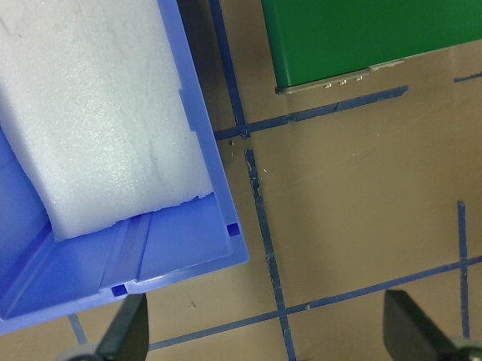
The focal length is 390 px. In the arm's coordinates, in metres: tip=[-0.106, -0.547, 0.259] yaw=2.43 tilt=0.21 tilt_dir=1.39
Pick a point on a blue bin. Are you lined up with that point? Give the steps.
Blue bin: at (27, 279)
Where the gripper would land: (231, 194)
Error right in the picture ≈ -0.171 m
Error up in the picture ≈ -0.084 m
Picture right, in the arm's axes = (cos(yaw), sin(yaw)) = (cos(2.43), sin(2.43)) = (-0.757, 0.653)
Picture up, in the arm's axes = (-sin(yaw), cos(yaw)) = (-0.653, -0.757)
Move = error right * picture right + error up * picture up = -0.171 * (-0.757, 0.653) + (-0.084) * (-0.653, -0.757) = (0.184, -0.048) m
Target = tip + move = (-0.106, -0.547) + (0.184, -0.048) = (0.078, -0.595) m
Distance to move = sqrt(0.184^2 + (-0.048)^2) = 0.190 m
Lined up (within 0.02 m)? 0.190 >= 0.02, so no
